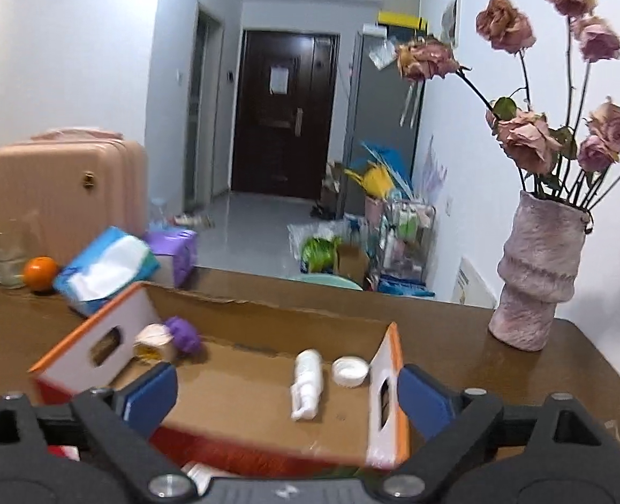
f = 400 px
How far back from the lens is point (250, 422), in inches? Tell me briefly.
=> The camera sees point (250, 422) at a depth of 14.4 inches.
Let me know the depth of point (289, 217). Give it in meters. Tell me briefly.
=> Looking through the camera, point (289, 217) is about 4.180 meters away.
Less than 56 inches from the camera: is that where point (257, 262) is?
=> no
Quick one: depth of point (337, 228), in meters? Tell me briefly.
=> The depth of point (337, 228) is 2.897 meters.
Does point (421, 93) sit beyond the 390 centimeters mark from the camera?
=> no
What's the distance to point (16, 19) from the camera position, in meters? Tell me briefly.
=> In camera coordinates, point (16, 19) has a depth of 2.303 meters.
